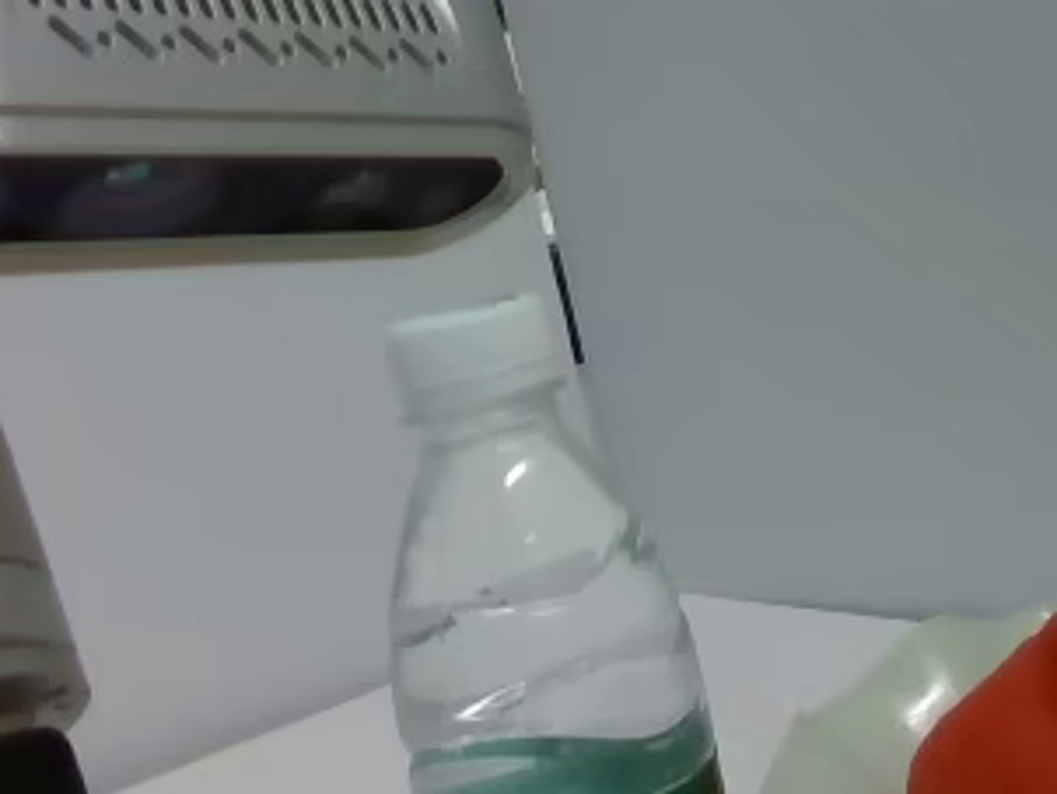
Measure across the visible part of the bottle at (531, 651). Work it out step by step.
Physical size ~ 5.8 cm
Endpoints: (393, 681), (684, 619)
Apparent size = sqrt((684 - 393)**2 + (681 - 619)**2) = 298 px
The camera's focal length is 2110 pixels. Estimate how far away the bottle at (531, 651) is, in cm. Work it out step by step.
Distance from the camera = focal length * physical size / apparent size = 2110 * 5.8 / 298 = 41.1 cm
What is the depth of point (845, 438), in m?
0.82
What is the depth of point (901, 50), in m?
0.75
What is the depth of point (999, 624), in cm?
57.2
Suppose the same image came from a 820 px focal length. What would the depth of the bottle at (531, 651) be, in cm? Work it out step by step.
Distance from the camera = focal length * physical size / apparent size = 820 * 5.8 / 298 = 16.0 cm
